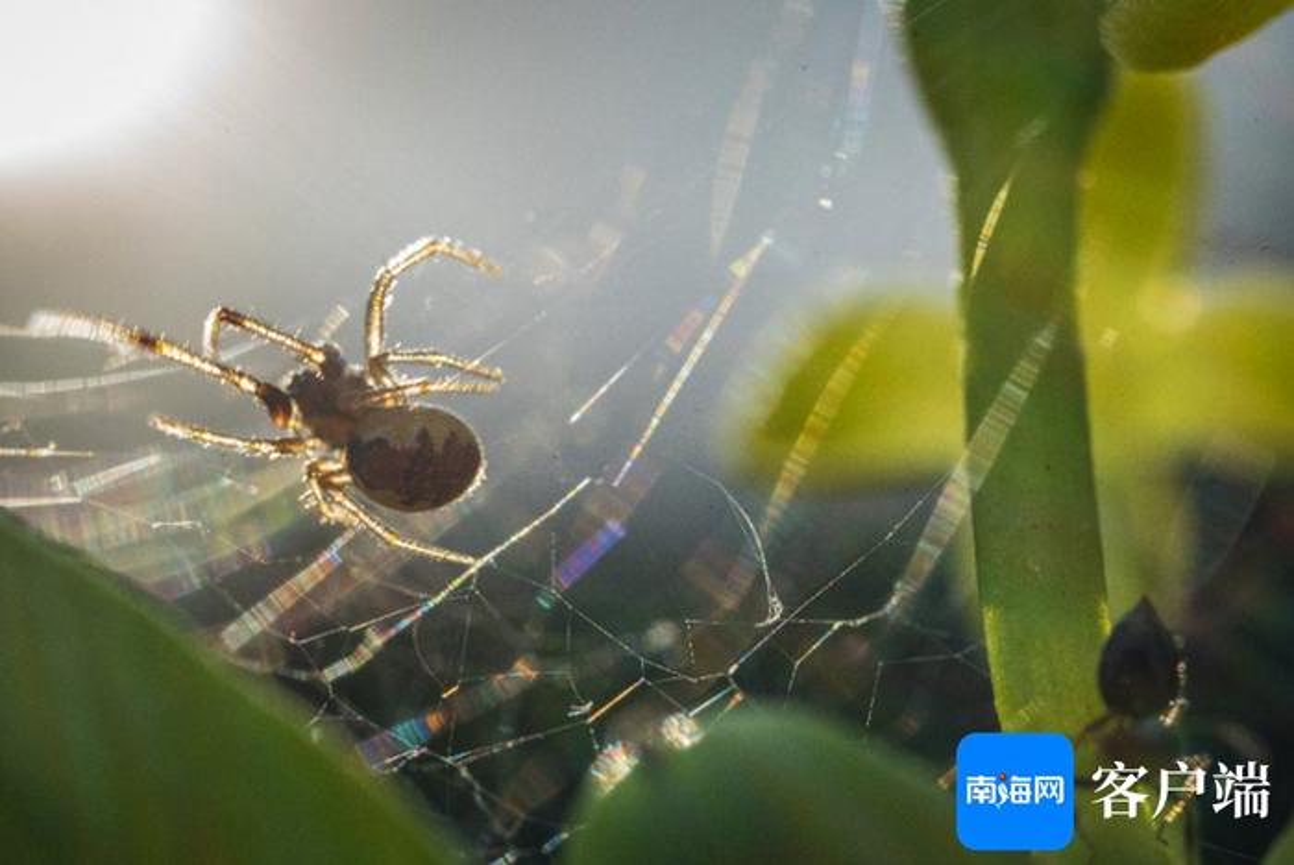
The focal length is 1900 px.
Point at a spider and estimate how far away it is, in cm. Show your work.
Pixel: (342, 407)
Edge pixels: (47, 318), (483, 455)
Size in the image = √((483 − 47)² + (455 − 318)²) = 457 px
Actual size ≈ 1.2 cm
Depth = focal length × actual size / size in the image = 1900 × 1.2 / 457 = 5.0 cm
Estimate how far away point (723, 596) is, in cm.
4.7
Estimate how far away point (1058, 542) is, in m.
0.02
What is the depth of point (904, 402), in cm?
2.4
